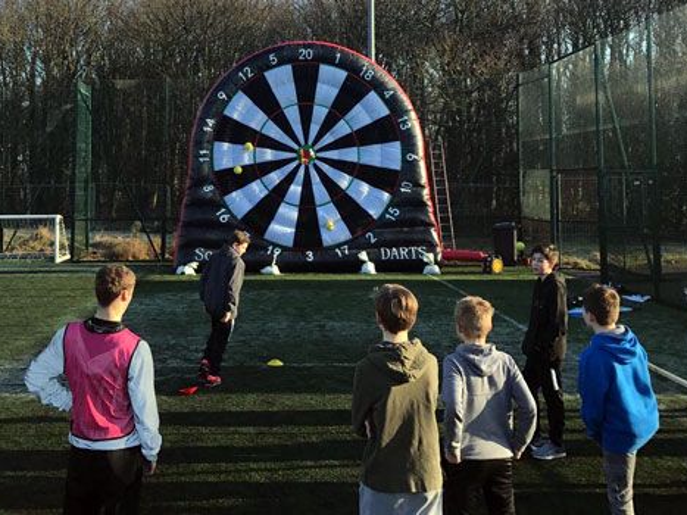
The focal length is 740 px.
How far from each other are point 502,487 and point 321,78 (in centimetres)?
1259

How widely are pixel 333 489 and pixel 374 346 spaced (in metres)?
1.75

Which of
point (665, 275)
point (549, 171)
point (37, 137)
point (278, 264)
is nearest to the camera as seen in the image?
point (665, 275)

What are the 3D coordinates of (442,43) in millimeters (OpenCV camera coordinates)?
(3549, -7769, 27451)

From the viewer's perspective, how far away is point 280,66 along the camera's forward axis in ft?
49.3

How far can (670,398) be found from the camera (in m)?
6.56

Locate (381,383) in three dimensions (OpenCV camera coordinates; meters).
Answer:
(0.15, 0.49, 2.92)

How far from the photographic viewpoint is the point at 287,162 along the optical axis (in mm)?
15044

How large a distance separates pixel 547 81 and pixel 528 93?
5.81 feet

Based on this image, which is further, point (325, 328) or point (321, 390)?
point (325, 328)

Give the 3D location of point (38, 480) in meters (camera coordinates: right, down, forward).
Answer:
(-1.85, 1.36, 4.39)

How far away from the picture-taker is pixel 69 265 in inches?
709

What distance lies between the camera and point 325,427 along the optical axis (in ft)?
18.1

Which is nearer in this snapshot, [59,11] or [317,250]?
[317,250]

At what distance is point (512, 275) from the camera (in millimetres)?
15830

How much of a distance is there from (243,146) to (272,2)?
19191 millimetres

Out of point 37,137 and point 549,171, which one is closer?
point 549,171

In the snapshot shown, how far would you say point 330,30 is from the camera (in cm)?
3054

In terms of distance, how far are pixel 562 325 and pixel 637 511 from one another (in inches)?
51.4

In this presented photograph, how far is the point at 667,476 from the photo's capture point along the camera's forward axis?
15.6 feet

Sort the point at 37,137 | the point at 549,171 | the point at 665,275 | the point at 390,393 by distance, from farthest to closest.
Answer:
the point at 37,137
the point at 549,171
the point at 665,275
the point at 390,393

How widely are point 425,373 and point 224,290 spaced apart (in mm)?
3587

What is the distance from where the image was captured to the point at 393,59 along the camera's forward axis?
1107 inches
